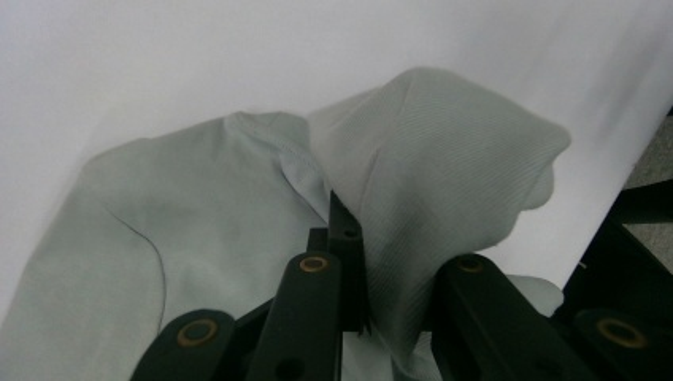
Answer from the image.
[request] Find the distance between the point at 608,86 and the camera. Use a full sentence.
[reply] Measured from the camera, the point at 608,86 is 23.2 cm away.
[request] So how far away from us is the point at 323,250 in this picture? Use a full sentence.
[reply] The z-distance from the camera to the point at 323,250 is 9.2 cm.
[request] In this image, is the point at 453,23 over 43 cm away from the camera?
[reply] No.
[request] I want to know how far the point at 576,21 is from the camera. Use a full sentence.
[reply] Measured from the camera, the point at 576,21 is 23.1 cm away.
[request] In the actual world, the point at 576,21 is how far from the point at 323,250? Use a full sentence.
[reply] distance from the point at 576,21 to the point at 323,250 is roughly 25.3 cm
